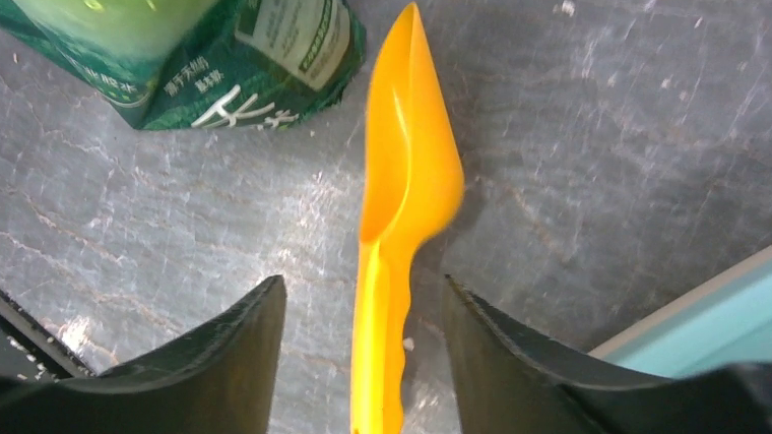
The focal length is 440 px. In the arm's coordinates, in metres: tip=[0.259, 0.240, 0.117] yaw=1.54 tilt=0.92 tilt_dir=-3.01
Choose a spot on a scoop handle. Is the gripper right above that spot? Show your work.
Scoop handle: pixel (384, 270)
Going straight down, the gripper lands at: (391, 274)
Offset right in the image: about -0.003 m
Offset up in the image: about 0.002 m
Image right, in the arm's axes = (cos(yaw), sin(yaw)) = (cos(1.54), sin(1.54)) = (0.031, 1.000)
Image up, in the arm's axes = (-sin(yaw), cos(yaw)) = (-1.000, 0.031)
Move = offset right * image right + offset up * image up = -0.003 * (0.031, 1.000) + 0.002 * (-1.000, 0.031) = (-0.002, -0.003) m
Target = tip + move = (0.259, 0.240) + (-0.002, -0.003) = (0.257, 0.237) m
Distance to move = sqrt((-0.002)^2 + (-0.003)^2) = 0.004 m
Lined up (within 0.02 m)? 0.004 < 0.02, so yes
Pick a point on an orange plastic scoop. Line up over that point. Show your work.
Orange plastic scoop: pixel (413, 173)
Going straight down, the gripper lands at: (391, 274)
Offset right in the image: about 0.014 m
Offset up in the image: about 0.045 m
Image right, in the arm's axes = (cos(yaw), sin(yaw)) = (cos(1.54), sin(1.54)) = (0.031, 1.000)
Image up, in the arm's axes = (-sin(yaw), cos(yaw)) = (-1.000, 0.031)
Move = offset right * image right + offset up * image up = 0.014 * (0.031, 1.000) + 0.045 * (-1.000, 0.031) = (-0.045, 0.015) m
Target = tip + move = (0.259, 0.240) + (-0.045, 0.015) = (0.214, 0.255) m
Distance to move = sqrt((-0.045)^2 + 0.015^2) = 0.047 m
Already lined up (within 0.02 m)? 0.047 >= 0.02, so no
